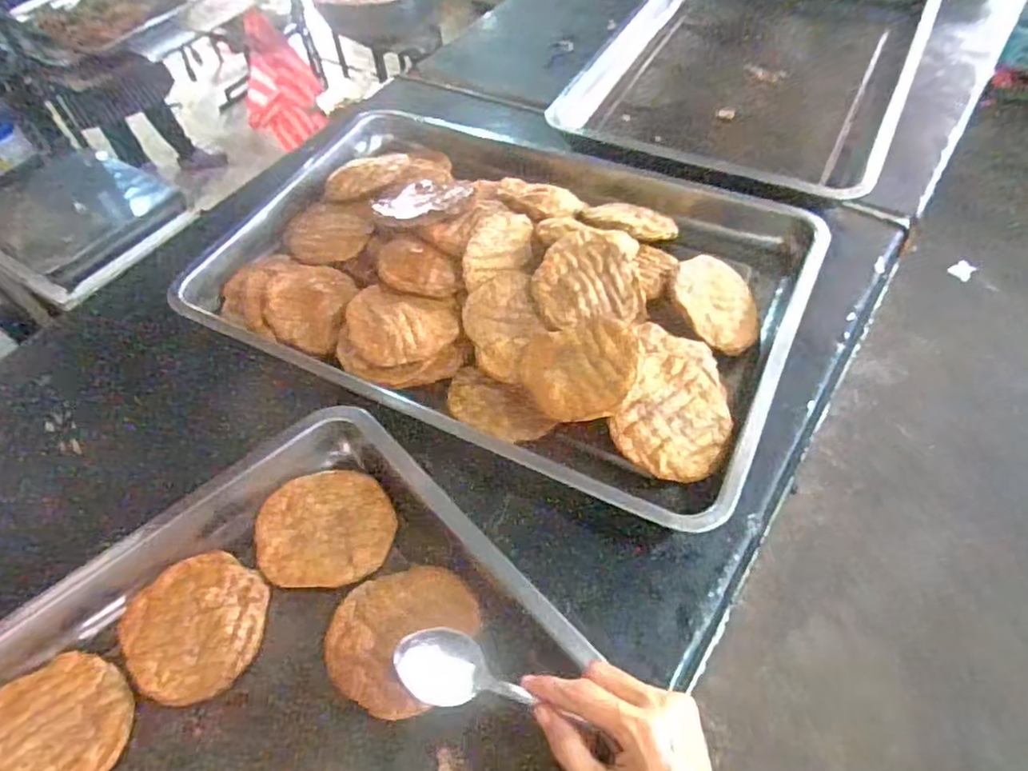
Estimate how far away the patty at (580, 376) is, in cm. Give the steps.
Edges: (519, 368), (639, 368)
Physical span ≈ 10.1 cm
Span in the image = 639 - 519 = 120 px
Focal length ≈ 640 px
Depth = focal length × physical span / span in the image = 640 × 10.1 / 120 = 53.9 cm
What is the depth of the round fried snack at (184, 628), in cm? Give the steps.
Edges: (195, 555), (195, 704)
Physical span ≈ 11.3 cm
Span in the image = 704 - 555 = 149 px
Depth = focal length × physical span / span in the image = 640 × 11.3 / 149 = 48.5 cm
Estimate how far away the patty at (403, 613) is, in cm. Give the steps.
Edges: (444, 568), (353, 702)
Physical span ≈ 12.2 cm
Span in the image = √((444 - 353)² + (702 - 568)²) = 162 px
Depth = focal length × physical span / span in the image = 640 × 12.2 / 162 = 48.2 cm
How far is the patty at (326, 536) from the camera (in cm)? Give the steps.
Edges: (254, 526), (398, 526)
Physical span ≈ 12.0 cm
Span in the image = 398 - 254 = 144 px
Depth = focal length × physical span / span in the image = 640 × 12.0 / 144 = 53.3 cm
